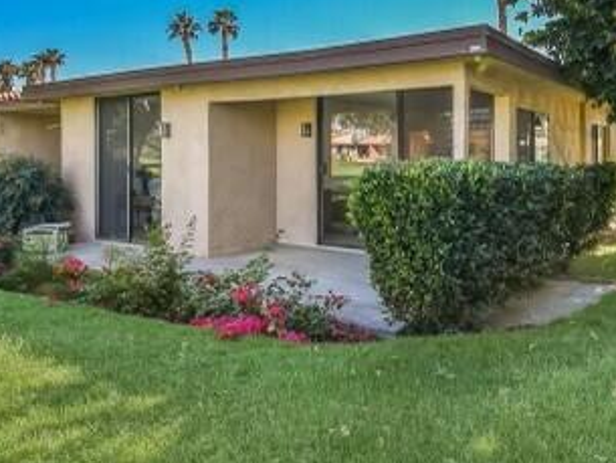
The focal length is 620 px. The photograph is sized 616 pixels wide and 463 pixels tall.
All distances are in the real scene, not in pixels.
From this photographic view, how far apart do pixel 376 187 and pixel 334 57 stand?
2915 millimetres

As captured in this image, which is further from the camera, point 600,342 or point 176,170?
point 176,170

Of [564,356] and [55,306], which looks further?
[55,306]

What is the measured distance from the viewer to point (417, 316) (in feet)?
19.7

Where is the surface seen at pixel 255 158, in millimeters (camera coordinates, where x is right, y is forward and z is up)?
(-895, 11368, 1344)

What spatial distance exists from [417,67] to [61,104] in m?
8.47

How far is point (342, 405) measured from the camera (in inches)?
166

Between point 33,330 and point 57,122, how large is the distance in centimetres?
1117

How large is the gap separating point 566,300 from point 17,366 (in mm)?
5561

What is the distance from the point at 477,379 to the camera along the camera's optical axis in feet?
15.1

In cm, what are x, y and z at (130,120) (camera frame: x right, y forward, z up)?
(-329, 1224, 216)

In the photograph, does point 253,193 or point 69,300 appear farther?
point 253,193

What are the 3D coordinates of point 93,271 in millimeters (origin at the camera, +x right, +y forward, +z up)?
(-2641, 8525, -458)

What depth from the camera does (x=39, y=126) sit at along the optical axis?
52.9 feet

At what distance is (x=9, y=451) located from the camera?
12.9 ft

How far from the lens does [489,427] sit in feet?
12.5

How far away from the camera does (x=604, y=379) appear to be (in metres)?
4.36

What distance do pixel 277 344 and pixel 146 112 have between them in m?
7.53

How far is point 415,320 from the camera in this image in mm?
6043

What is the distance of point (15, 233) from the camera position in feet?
41.3

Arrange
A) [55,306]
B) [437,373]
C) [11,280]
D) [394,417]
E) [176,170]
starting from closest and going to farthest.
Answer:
[394,417] < [437,373] < [55,306] < [11,280] < [176,170]

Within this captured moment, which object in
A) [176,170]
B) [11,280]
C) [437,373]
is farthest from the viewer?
[176,170]

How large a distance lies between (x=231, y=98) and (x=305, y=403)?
690 centimetres
